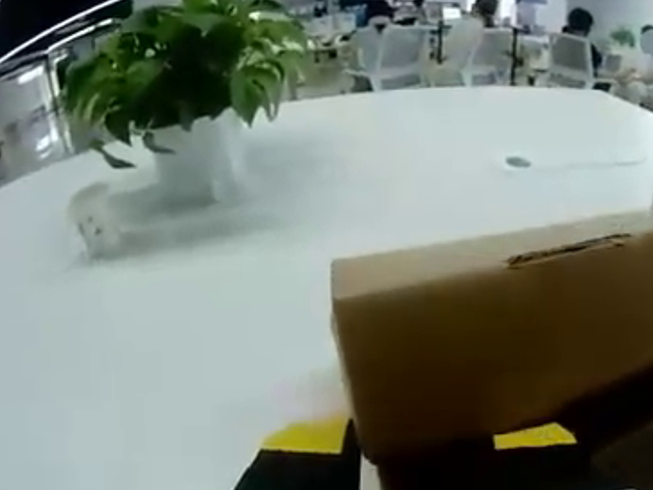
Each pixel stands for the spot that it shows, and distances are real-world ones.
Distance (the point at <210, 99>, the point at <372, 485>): 447 mm
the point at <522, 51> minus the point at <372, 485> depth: 3219 mm
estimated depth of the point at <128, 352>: 318 mm
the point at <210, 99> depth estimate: 448 mm
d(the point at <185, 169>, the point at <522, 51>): 4227 mm
